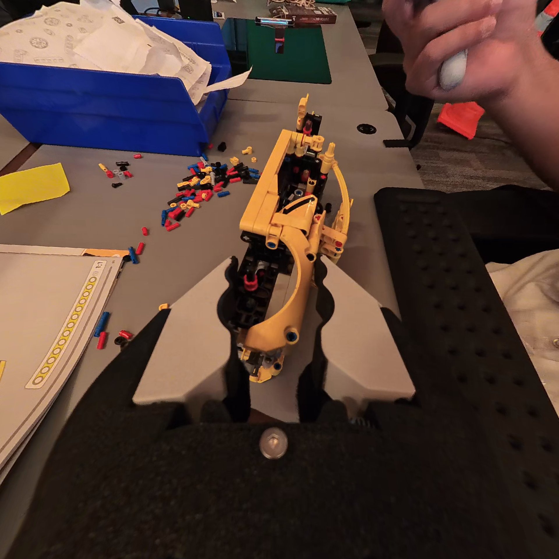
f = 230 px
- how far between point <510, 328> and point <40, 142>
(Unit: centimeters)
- Just about 64.1 cm.
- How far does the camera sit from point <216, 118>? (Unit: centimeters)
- Depth: 36.2 cm.
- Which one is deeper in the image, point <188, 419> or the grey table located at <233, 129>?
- the grey table located at <233, 129>
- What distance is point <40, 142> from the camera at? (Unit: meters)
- Maybe 0.355 m.
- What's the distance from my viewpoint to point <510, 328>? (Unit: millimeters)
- 213 mm.
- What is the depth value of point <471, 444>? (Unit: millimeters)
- Its depth is about 53 mm.
